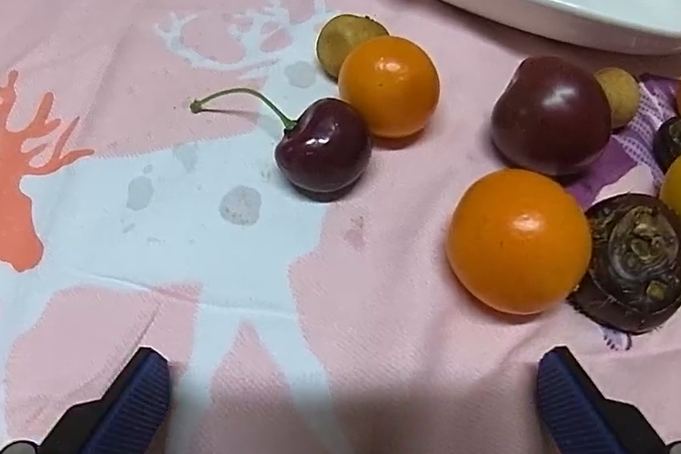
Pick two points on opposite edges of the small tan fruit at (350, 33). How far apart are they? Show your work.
Physical size ≈ 2.7 cm
Edges: (318, 61), (370, 17)
Size in the image = √((370 - 318)² + (61 - 17)²) = 68 px
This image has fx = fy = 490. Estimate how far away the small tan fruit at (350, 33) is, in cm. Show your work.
Distance from the camera = focal length × physical size / size in the image = 490 × 2.7 / 68 = 19.5 cm
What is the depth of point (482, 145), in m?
0.170
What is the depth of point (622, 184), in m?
0.163
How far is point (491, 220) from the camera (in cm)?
11.8
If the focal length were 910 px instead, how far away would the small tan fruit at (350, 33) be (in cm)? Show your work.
Distance from the camera = focal length × physical size / size in the image = 910 × 2.7 / 68 = 36.1 cm
